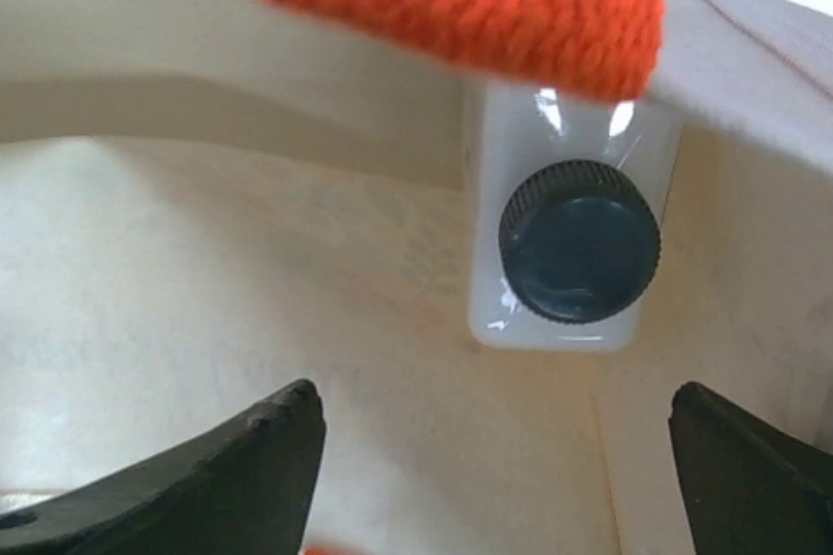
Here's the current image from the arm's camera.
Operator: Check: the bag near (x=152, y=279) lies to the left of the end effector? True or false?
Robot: True
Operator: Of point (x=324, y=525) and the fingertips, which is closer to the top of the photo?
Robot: The fingertips
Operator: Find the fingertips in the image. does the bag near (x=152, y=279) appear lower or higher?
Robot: Higher
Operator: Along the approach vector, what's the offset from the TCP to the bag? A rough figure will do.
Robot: ~7cm
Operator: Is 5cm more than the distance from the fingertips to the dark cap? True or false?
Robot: True
